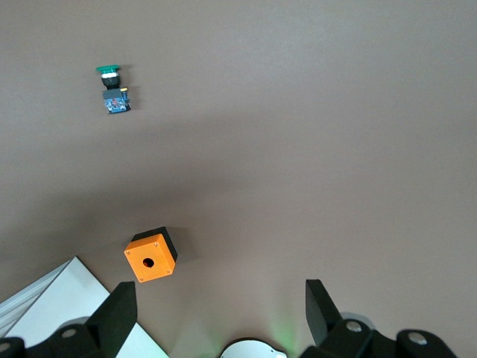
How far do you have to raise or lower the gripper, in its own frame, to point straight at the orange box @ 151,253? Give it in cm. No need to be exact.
Move 13 centimeters down.

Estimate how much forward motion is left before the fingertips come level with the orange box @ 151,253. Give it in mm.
385 millimeters along the approach axis.

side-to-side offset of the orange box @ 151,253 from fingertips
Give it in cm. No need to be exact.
From here, 16 centimeters left.

